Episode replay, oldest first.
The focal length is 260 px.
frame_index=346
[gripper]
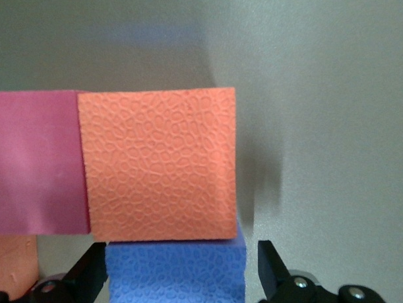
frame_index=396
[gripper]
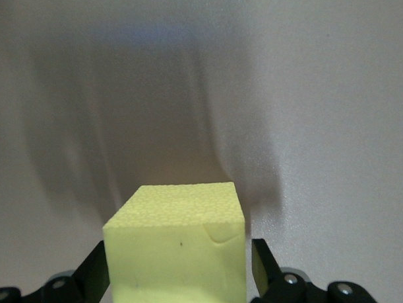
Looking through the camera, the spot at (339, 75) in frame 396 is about 149 mm away.
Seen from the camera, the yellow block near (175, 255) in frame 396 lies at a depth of 105 mm.
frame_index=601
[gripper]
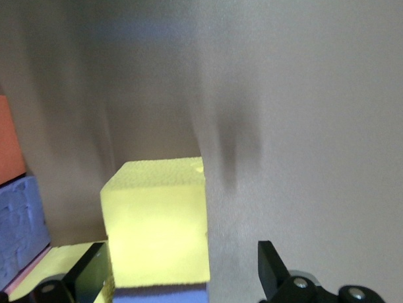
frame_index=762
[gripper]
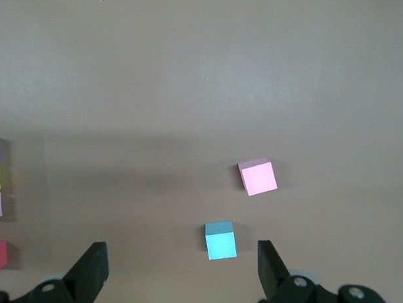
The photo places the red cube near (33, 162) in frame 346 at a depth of 100 mm.
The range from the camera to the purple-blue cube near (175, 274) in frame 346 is 107 mm.
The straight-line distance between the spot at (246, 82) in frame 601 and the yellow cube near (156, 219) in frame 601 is 115 mm.
